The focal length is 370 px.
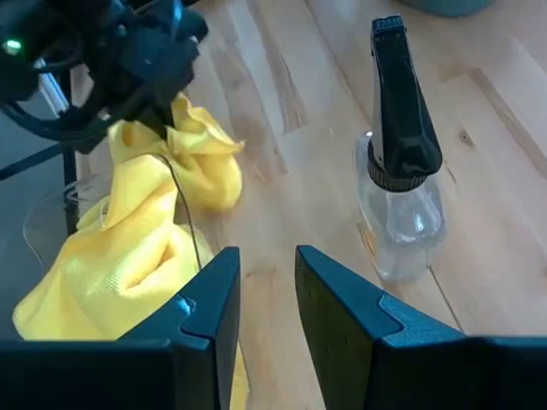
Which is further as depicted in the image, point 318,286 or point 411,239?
point 411,239

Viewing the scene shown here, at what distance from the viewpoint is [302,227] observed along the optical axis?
0.389 meters

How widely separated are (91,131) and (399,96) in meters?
0.258

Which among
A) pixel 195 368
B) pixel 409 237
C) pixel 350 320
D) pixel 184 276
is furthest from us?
pixel 184 276

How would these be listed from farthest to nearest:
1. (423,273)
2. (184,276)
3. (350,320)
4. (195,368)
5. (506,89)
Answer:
(506,89), (423,273), (184,276), (350,320), (195,368)

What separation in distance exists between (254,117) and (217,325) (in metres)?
0.412

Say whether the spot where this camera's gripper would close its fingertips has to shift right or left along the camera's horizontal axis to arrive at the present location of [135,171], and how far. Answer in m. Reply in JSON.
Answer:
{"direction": "left", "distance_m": 0.110}

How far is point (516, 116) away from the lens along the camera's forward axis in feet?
1.222

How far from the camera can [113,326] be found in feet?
0.925

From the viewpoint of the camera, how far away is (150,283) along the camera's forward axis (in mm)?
280

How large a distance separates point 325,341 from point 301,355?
0.286 m

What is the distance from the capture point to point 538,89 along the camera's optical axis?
0.377 metres

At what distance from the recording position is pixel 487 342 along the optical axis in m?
0.040

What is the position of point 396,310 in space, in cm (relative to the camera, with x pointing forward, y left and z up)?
(7.0, -2.2, -1.9)

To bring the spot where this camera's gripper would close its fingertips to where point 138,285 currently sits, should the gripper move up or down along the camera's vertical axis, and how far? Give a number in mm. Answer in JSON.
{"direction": "down", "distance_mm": 45}

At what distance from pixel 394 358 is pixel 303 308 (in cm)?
4.2

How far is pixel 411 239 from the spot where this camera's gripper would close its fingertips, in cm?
13.6

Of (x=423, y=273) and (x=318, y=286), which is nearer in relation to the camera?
(x=318, y=286)

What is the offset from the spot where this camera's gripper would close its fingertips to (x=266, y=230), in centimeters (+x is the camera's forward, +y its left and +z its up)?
(28.8, 0.9, -0.9)

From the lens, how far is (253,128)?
44.8 centimetres

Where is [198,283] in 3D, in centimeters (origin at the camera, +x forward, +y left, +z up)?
(7.7, 1.6, -1.6)

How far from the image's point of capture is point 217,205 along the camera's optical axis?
1.342 feet

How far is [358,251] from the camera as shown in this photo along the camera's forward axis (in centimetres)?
36.6

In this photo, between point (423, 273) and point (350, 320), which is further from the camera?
point (423, 273)

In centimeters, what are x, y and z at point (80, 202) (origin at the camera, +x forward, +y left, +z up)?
(47.4, 25.9, 0.4)

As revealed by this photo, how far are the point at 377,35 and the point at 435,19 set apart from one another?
0.321 metres

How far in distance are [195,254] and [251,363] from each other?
12.4cm
